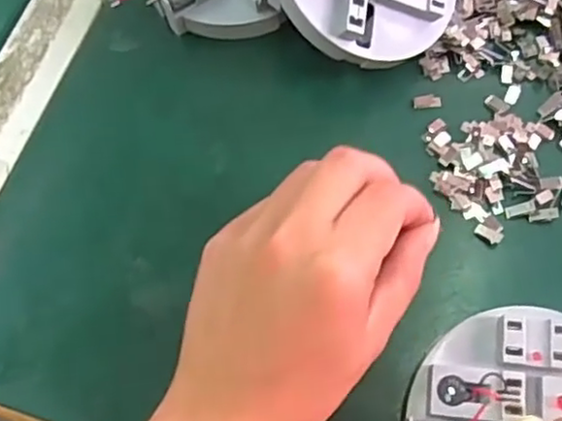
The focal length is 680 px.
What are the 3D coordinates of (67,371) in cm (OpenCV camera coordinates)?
(-9.8, 7.4, 32.8)

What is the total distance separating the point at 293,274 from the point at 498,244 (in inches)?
4.93

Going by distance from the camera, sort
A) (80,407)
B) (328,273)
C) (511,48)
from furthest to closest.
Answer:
(511,48)
(80,407)
(328,273)

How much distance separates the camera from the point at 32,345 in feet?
1.092

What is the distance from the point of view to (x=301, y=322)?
0.810ft

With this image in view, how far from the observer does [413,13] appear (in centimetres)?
34.0

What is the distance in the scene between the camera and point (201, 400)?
0.868 feet

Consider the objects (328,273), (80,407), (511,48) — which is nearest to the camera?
(328,273)

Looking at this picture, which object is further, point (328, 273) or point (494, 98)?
point (494, 98)

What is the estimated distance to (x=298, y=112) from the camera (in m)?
0.356

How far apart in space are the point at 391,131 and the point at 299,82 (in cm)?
5.6

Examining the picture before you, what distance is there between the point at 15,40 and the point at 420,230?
250 mm

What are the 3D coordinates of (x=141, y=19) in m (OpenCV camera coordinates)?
(-0.076, -0.106, 0.383)

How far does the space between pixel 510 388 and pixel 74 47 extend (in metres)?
0.285

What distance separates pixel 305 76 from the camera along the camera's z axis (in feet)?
1.196

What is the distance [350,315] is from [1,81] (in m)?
0.242

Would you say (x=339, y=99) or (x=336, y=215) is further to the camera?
(x=339, y=99)

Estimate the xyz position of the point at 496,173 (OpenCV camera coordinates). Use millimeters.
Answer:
(108, -19, 330)

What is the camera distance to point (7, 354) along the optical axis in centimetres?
33.2

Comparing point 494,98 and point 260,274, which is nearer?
point 260,274

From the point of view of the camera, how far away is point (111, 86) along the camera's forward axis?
0.369 m

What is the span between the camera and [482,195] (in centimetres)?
32.8

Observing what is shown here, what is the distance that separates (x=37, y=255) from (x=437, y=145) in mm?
205
